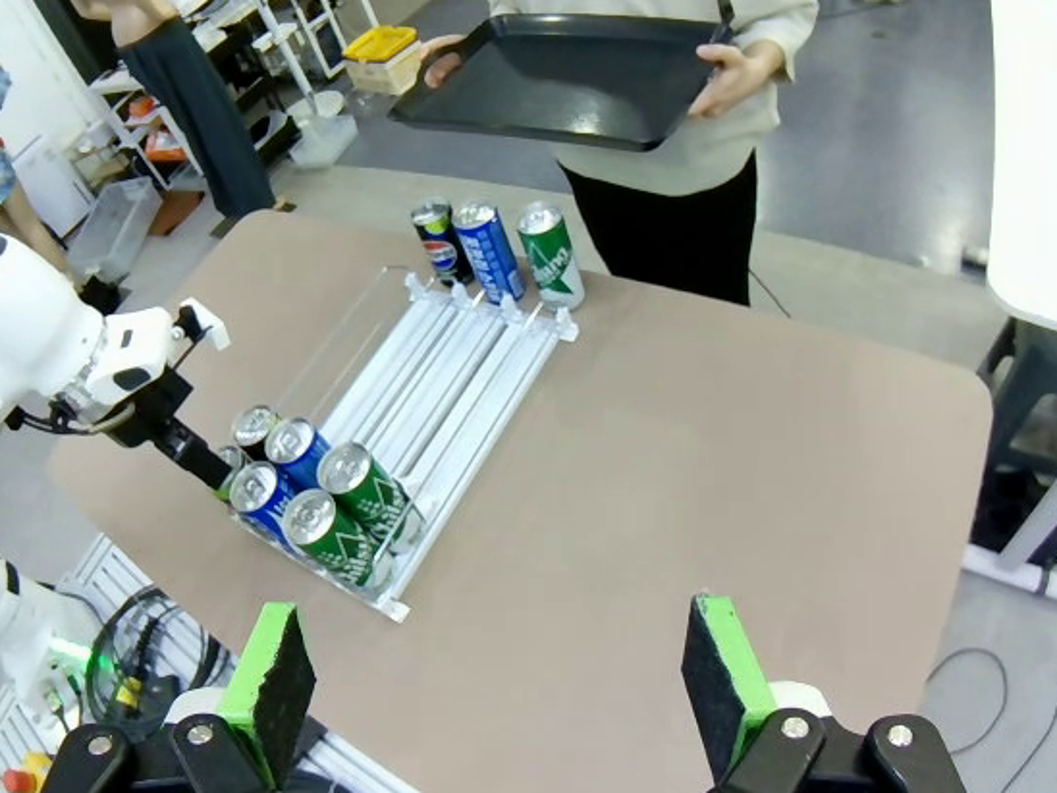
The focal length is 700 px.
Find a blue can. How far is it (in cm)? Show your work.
Position in the image: (296, 446)
Edges: (282, 472), (317, 434)
Span in pixels = √((317 − 282)² + (472 − 434)²) = 52 px
True span ≈ 4.8 cm
Distance from the camera = focal length × true span / span in pixels = 700 × 4.8 / 52 = 64.6 cm
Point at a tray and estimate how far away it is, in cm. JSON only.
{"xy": [596, 80], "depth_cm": 71.9}
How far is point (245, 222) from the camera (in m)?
1.159
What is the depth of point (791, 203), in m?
2.099
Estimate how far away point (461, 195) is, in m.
2.560
